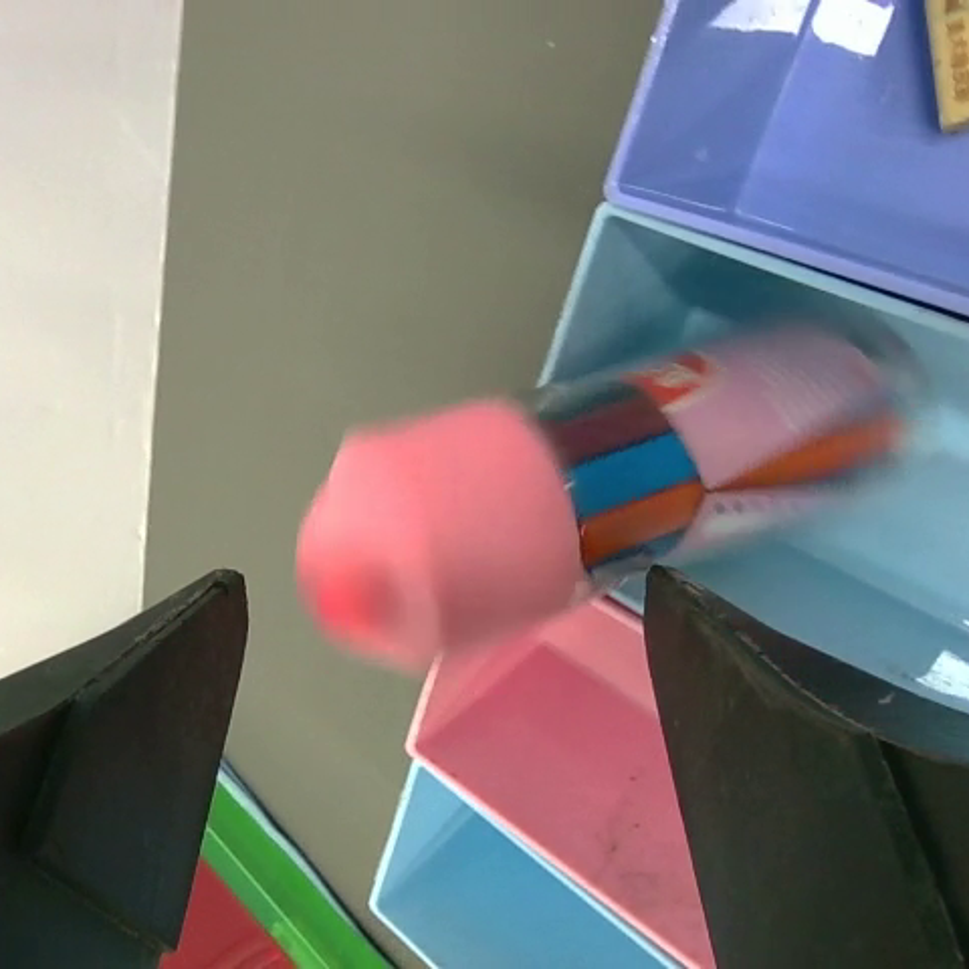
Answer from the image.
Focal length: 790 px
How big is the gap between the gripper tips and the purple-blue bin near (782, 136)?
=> 136 millimeters
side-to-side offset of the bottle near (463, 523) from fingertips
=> 3 millimeters right
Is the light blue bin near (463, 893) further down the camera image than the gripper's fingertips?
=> yes
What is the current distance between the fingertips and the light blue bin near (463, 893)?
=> 162 millimeters
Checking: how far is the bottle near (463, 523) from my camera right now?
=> 125 millimeters
